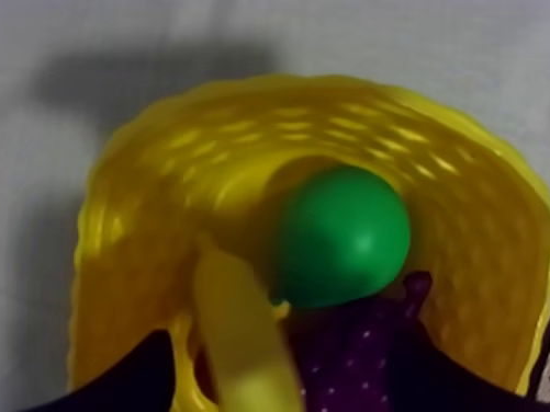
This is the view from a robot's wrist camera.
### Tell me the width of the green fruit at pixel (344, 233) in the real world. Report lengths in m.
0.067 meters

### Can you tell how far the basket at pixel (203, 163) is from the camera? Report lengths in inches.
8.1 inches

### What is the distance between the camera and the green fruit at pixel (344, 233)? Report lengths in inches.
8.0 inches

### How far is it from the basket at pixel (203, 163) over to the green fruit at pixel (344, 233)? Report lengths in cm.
7.7 centimeters

